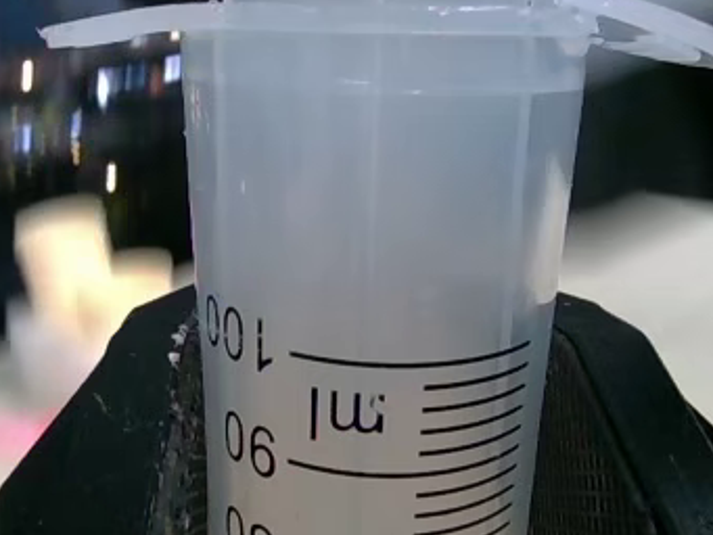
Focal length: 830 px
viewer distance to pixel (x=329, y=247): 6.9cm
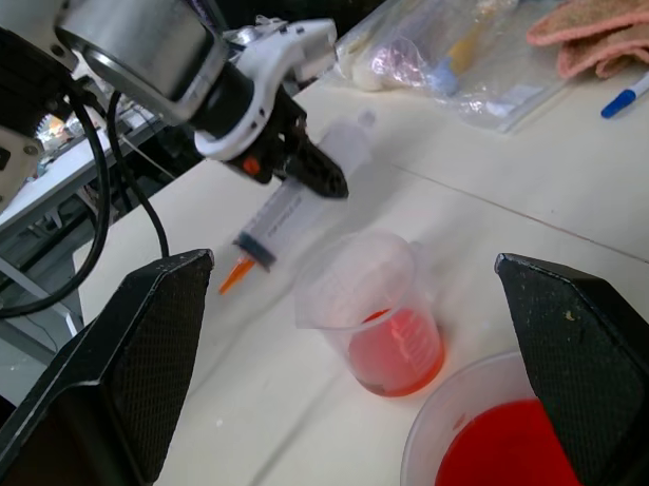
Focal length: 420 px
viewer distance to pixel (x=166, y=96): 22.0cm
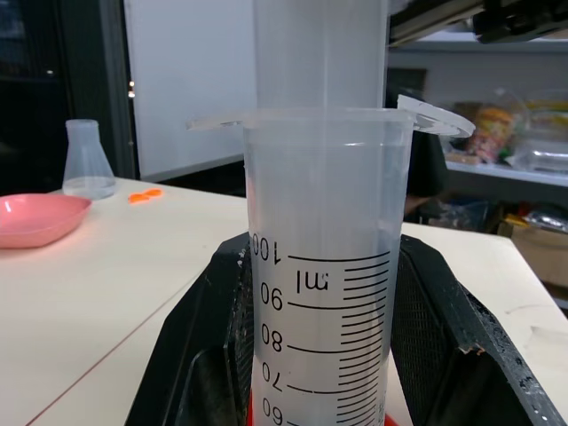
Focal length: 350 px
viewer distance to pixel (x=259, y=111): 7.5cm
